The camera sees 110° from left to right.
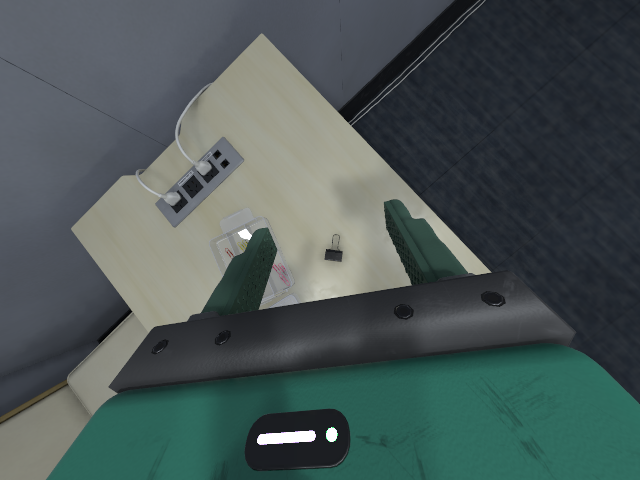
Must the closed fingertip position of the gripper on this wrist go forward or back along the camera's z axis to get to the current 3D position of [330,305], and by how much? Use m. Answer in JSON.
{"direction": "back", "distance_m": 0.088}

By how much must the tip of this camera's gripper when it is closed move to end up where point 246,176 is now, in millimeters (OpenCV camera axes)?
(-155, -121, 308)

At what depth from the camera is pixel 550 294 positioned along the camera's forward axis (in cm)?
105.8

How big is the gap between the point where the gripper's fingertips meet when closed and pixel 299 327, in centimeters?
9.8

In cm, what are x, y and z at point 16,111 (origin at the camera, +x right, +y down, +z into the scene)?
(-46.8, -19.8, 34.8)

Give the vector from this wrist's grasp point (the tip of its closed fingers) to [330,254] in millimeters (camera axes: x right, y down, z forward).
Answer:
(15, 36, 270)

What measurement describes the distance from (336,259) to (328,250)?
0.079 feet

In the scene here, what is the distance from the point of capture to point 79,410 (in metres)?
0.819

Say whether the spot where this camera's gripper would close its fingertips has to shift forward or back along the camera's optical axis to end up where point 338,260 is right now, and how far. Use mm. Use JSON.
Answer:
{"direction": "forward", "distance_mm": 266}

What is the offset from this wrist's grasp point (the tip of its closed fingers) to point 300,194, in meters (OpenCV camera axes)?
(-0.043, -0.081, 0.294)

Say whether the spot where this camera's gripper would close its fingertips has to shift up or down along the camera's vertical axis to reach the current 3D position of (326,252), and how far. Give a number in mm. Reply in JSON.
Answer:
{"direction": "down", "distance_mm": 32}

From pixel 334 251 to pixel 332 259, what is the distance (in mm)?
17

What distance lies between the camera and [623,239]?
102.5 cm

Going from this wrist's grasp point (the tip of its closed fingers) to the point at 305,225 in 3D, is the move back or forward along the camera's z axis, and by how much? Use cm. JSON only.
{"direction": "forward", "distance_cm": 29.2}

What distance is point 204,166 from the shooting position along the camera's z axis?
0.447 meters

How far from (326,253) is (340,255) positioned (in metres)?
0.026

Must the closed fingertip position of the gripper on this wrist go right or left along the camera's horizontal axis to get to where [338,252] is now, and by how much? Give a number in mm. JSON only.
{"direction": "right", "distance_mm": 30}

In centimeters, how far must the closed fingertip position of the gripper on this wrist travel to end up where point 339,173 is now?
31.1

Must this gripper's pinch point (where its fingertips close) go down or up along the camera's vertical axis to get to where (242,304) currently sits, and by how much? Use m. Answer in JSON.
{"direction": "down", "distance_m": 0.038}

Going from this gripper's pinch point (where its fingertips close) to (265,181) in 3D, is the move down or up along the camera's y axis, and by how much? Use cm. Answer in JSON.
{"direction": "up", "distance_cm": 11.0}
